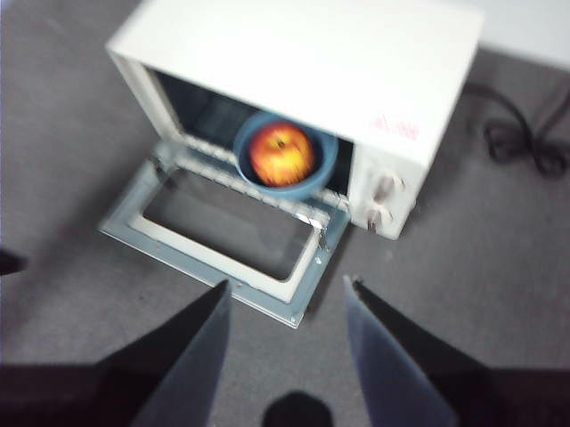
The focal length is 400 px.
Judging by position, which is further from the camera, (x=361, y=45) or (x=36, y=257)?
(x=36, y=257)

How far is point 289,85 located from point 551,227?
409 millimetres

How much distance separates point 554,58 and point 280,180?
1.739 feet

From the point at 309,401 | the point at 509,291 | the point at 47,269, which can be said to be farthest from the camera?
the point at 47,269

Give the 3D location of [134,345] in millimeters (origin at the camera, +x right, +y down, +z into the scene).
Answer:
(-34, 29, 86)

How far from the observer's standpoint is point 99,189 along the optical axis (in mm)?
602

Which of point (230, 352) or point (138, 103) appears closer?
point (230, 352)

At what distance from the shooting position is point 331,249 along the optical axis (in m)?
0.506

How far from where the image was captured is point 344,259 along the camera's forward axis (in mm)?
542

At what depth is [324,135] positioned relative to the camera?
466 millimetres

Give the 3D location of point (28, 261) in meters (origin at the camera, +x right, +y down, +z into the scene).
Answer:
(-0.364, 0.069, 0.556)

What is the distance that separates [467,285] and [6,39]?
35.34 inches

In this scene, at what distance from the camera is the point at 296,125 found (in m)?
0.467

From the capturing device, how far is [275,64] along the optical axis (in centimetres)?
41.8

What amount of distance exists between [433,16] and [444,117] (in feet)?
0.441

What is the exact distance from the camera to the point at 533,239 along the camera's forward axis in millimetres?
540

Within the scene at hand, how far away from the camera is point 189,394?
0.294 ft

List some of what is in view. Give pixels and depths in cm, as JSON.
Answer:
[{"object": "apple", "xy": [282, 154], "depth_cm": 44.7}]
